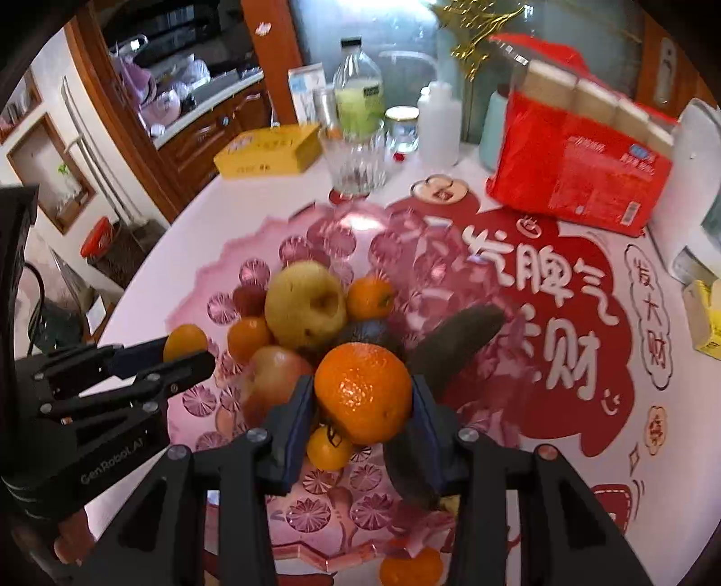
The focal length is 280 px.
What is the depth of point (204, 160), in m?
1.03
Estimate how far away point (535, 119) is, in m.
0.19
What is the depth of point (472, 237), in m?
0.28
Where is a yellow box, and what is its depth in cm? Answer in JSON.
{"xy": [289, 149], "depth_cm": 35.1}
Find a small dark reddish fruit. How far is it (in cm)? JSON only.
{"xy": [248, 298], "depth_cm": 21.1}
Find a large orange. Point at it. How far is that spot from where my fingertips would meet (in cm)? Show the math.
Where the fingertips would meet: at (363, 386), depth ≈ 12.9 cm
Large orange: at (364, 393), depth ≈ 9.8 cm
Ahead = object depth - fingertip depth = 9.8 - 12.9 = -3.1 cm
Right of the fingertips ≈ 0.0 cm
Down from the fingertips ≈ -0.6 cm
Total distance = √(ahead² + right² + down²) = √((-3.1)² + 0.0² + (-0.6)²) = 3.2 cm
